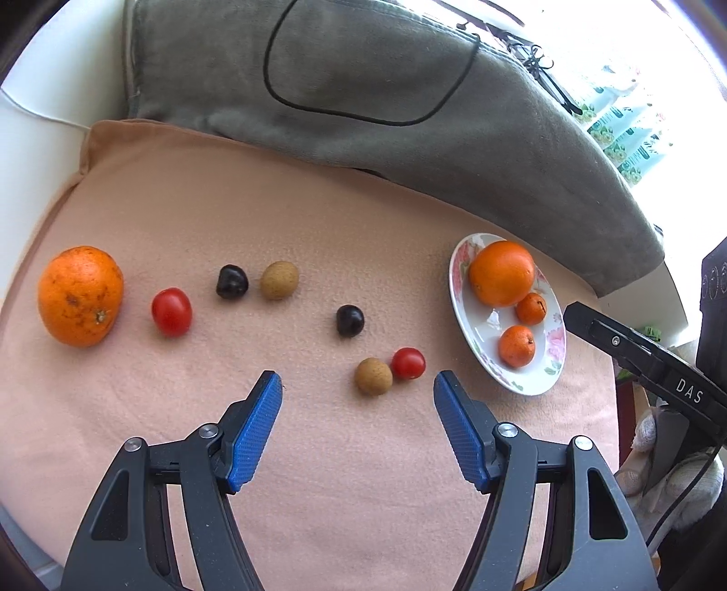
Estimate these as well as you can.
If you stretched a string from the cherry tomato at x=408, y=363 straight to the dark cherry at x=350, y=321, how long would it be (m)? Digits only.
0.053
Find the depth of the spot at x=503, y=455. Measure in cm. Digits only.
6.5
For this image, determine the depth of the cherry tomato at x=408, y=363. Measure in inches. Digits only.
7.9
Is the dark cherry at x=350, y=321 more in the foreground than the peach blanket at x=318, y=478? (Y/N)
N.
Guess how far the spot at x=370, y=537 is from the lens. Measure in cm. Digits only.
14.7
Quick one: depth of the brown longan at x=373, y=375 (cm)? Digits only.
18.7
